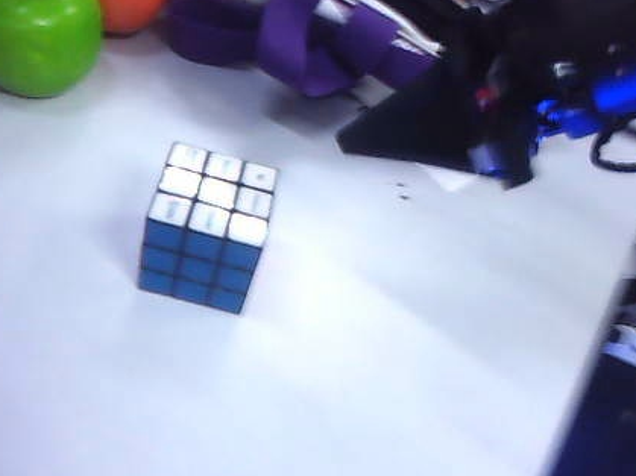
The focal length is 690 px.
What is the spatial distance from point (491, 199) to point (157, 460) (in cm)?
28.7

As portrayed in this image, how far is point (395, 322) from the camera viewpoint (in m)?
0.39

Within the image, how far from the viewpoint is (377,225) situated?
431 millimetres

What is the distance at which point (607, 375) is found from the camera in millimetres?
876

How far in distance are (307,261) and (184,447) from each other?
0.428ft

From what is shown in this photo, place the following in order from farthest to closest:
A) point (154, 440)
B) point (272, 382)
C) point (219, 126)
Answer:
point (219, 126), point (272, 382), point (154, 440)

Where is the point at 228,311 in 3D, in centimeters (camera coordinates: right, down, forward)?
(-4.7, 3.8, 35.8)

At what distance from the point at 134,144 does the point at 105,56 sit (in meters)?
0.08

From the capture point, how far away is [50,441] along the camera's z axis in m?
0.29

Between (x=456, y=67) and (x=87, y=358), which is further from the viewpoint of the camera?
(x=87, y=358)

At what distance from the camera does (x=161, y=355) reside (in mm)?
333

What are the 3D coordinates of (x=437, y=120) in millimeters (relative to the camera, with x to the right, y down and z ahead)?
(51, -50, 295)

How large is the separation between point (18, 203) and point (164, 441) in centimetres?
15.3

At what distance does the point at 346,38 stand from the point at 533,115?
217 mm

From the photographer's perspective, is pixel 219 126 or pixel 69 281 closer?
pixel 69 281

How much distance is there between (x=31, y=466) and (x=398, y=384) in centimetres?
17.8

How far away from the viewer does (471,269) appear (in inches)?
16.92

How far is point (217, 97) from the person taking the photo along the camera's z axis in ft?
1.53

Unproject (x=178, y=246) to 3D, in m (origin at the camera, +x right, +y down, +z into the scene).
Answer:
(-0.066, 0.004, 0.324)

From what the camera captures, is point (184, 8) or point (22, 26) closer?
point (22, 26)

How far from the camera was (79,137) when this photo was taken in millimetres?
408

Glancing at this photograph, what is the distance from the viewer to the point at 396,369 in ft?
1.20

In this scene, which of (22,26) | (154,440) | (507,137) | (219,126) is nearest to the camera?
(507,137)
